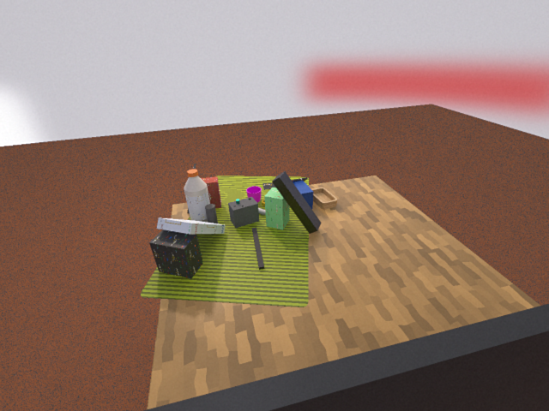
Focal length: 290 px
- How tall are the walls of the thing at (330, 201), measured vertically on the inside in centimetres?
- 1.9 cm
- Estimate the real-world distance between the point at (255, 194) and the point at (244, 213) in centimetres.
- 13.1 cm
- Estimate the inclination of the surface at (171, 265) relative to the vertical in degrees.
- 0°
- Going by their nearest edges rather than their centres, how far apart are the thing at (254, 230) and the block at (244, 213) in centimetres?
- 3.3 cm
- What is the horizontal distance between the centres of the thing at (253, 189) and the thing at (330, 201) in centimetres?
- 24.2 cm
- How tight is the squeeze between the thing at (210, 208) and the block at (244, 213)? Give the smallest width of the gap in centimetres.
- 4.1 cm
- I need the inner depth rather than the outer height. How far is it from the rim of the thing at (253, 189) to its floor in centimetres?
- 3.9 cm
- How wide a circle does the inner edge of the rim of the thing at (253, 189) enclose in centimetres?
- 5.0 cm
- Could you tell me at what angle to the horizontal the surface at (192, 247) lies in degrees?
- 89°
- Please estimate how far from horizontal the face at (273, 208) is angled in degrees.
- 90°
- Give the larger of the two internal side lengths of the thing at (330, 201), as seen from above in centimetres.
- 9.1 cm
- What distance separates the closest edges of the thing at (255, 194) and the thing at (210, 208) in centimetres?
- 14.8 cm
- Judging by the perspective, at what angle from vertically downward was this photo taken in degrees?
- 58°
